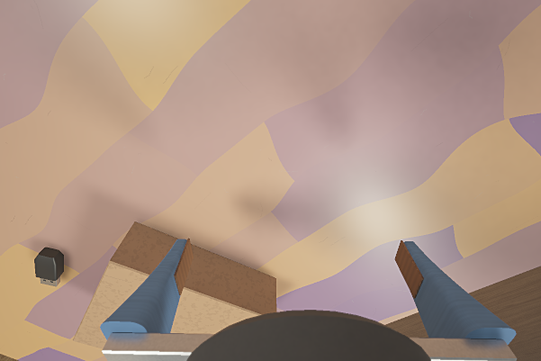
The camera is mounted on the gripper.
### gap between jaw tips and the box seen at (202, 297)?
8 cm

### how far till the fingertips are even with the USB stick seen at (49, 266)
3 cm

### camera view, up or down, to get the fingers pointed at the USB stick seen at (49, 266)
down

